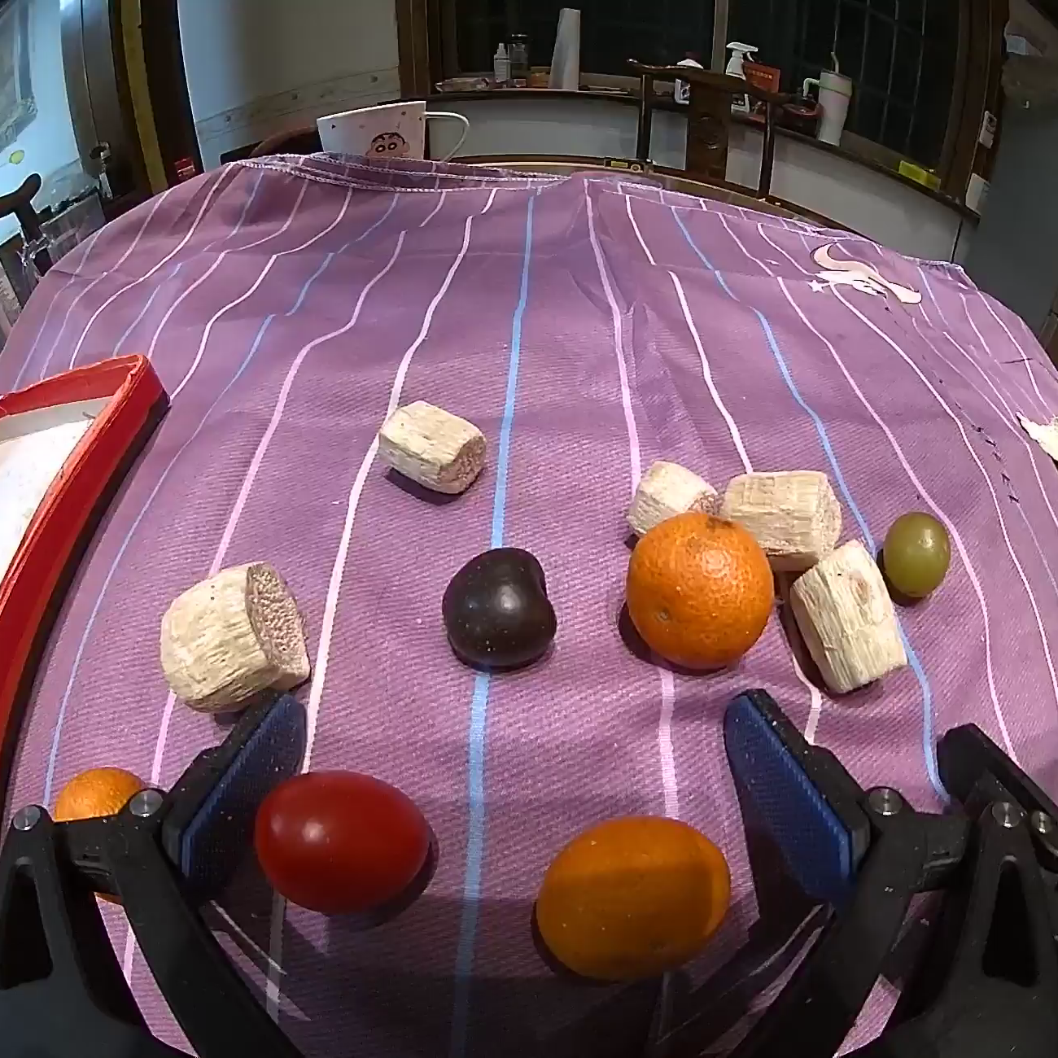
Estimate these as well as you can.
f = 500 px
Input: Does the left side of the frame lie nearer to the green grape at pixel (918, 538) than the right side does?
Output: no
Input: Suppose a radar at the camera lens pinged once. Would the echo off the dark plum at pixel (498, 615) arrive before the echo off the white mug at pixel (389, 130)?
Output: yes
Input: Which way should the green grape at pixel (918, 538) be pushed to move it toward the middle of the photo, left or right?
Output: left
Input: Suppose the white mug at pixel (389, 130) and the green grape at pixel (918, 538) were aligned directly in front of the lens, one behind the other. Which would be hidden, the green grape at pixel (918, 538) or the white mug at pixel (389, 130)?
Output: the white mug
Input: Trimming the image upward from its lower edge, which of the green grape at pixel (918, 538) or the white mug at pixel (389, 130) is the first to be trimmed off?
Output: the green grape
